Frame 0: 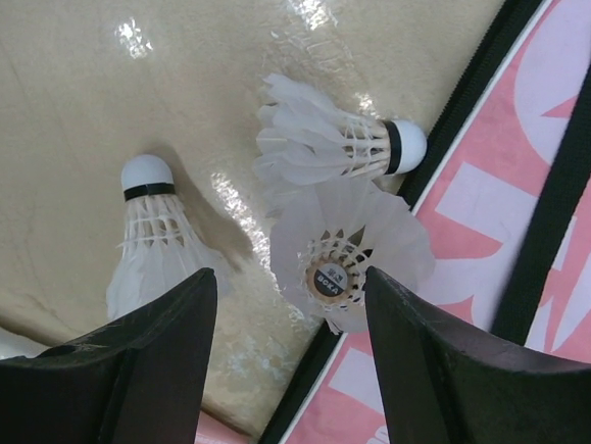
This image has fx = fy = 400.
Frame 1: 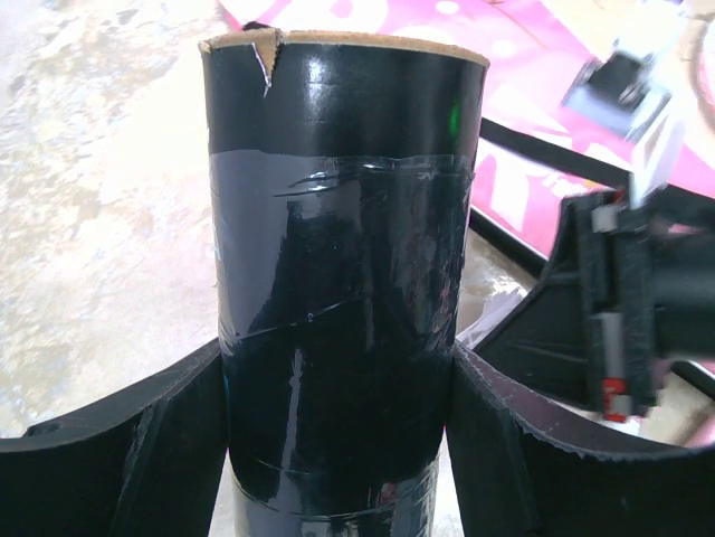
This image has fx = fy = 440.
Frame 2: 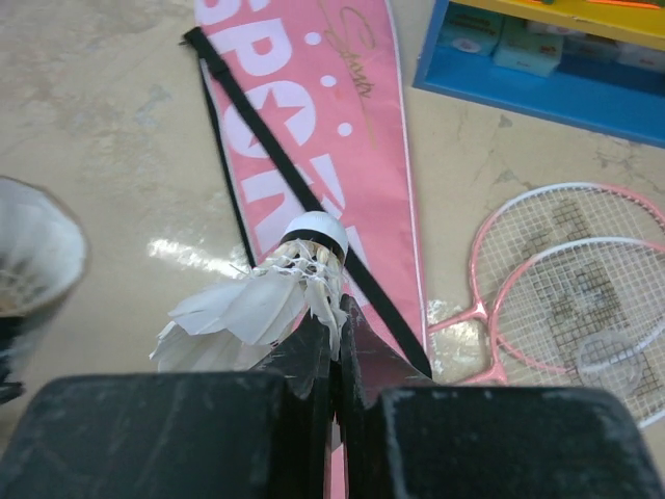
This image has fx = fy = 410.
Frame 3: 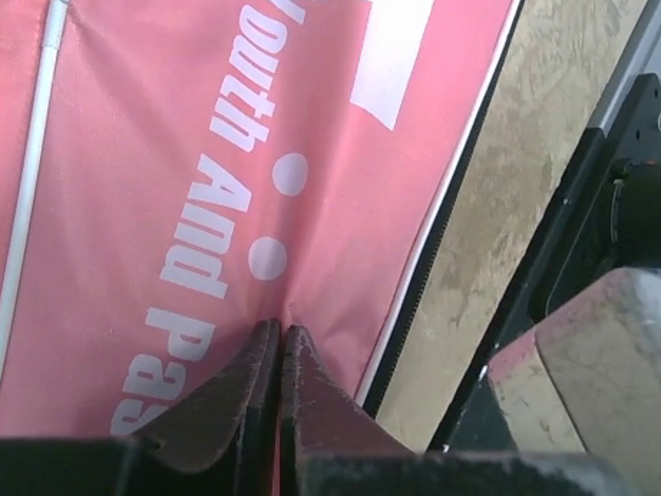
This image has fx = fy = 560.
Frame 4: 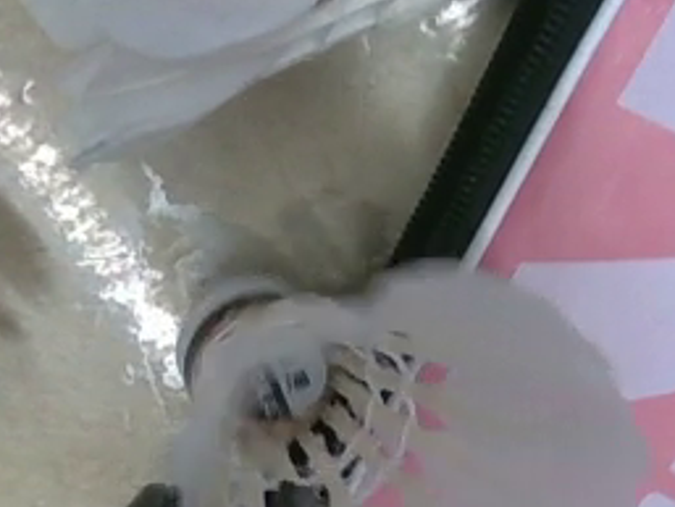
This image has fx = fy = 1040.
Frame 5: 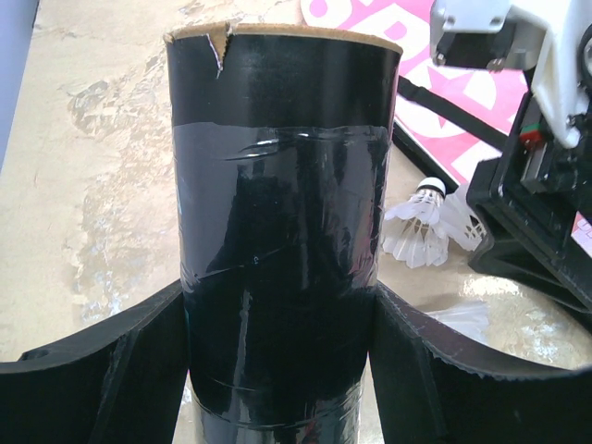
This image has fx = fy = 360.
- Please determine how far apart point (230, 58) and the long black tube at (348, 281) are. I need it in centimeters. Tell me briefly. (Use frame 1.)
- Straight line: 4.8 cm.
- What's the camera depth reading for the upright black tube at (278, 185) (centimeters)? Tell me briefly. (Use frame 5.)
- Close to 8.6 cm.
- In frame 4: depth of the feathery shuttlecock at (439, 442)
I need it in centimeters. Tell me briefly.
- It's roughly 17.3 cm from the lens.
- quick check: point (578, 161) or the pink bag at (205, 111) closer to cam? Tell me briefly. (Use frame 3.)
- Looks like the pink bag at (205, 111).
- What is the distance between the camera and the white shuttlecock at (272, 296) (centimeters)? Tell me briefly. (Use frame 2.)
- The white shuttlecock at (272, 296) sits about 12.5 cm away.
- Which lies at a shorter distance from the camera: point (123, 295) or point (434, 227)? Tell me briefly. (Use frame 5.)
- That would be point (434, 227).
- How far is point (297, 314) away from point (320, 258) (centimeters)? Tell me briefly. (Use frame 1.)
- About 1.3 cm apart.
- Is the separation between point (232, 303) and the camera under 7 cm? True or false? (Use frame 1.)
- false
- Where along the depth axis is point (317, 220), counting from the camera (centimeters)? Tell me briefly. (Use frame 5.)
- 9.0 cm.
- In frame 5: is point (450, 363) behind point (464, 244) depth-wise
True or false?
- false
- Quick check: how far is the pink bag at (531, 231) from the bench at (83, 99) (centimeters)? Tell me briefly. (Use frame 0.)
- About 24.5 cm apart.
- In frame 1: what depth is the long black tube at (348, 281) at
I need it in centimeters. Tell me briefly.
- Estimated at 8.9 cm.
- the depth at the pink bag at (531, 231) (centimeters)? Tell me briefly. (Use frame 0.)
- Estimated at 19.7 cm.
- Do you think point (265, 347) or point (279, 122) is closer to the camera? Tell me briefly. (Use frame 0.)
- Point (279, 122) is the nearer one.
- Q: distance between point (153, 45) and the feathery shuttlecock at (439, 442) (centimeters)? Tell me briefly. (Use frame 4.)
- I get 8.4 cm.
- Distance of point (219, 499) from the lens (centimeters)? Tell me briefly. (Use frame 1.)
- 29.7 cm or so.
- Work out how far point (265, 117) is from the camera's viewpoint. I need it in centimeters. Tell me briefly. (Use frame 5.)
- Estimated at 8.1 cm.
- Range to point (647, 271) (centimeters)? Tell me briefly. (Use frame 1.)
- Maybe 16.4 cm.
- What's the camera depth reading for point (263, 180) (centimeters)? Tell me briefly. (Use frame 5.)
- The camera is 8.6 cm from point (263, 180).
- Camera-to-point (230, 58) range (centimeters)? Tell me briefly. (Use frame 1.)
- Estimated at 8.2 cm.
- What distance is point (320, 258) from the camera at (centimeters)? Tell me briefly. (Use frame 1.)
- 8.8 cm.
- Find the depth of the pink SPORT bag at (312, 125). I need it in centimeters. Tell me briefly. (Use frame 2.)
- Around 45.2 cm.
